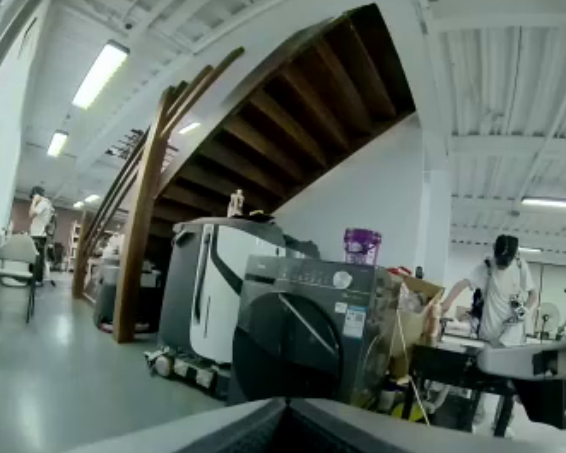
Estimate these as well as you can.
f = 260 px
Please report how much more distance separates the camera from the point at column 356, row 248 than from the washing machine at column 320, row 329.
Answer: roughly 0.26 m
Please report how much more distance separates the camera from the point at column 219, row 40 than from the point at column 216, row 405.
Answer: roughly 0.55 m
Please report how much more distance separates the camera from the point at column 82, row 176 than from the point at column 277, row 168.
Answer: roughly 2.24 m
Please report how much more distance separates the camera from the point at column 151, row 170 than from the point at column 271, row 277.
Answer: roughly 1.06 m
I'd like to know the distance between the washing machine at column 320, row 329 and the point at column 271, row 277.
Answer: roughly 0.33 m
